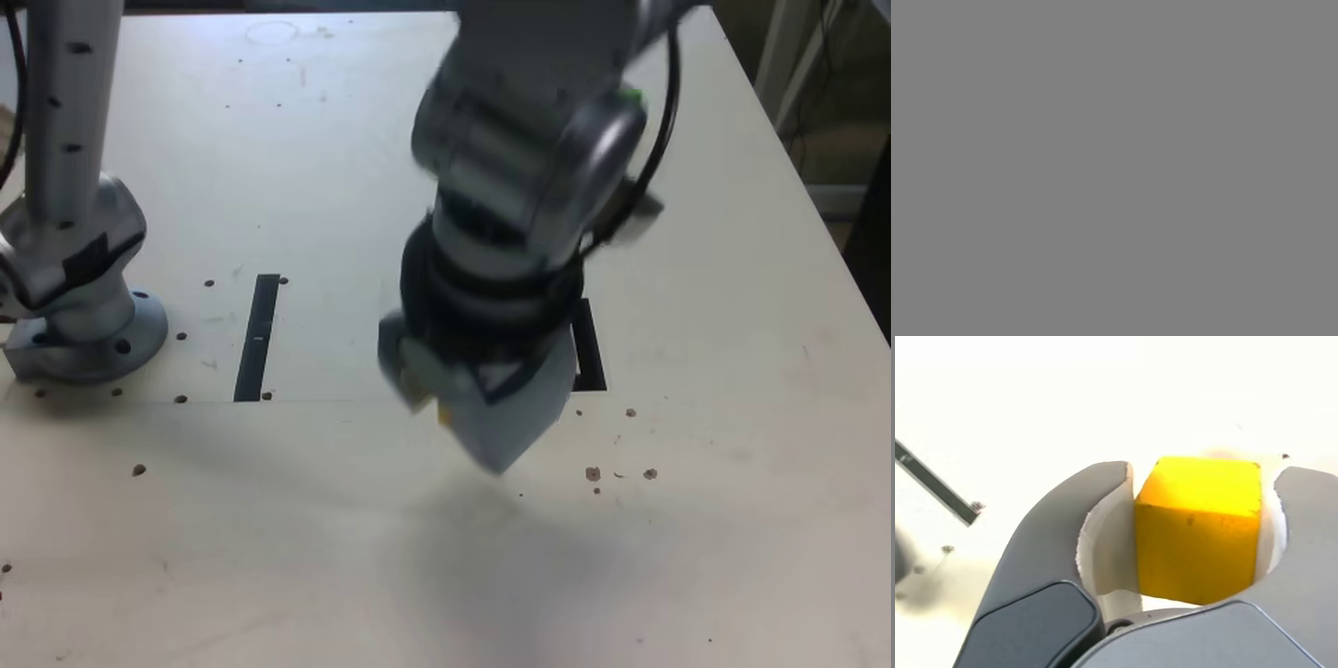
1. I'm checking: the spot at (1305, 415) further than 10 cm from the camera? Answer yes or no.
yes
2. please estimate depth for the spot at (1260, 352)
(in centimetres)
16.5
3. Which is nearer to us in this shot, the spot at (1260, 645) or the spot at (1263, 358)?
spot at (1260, 645)
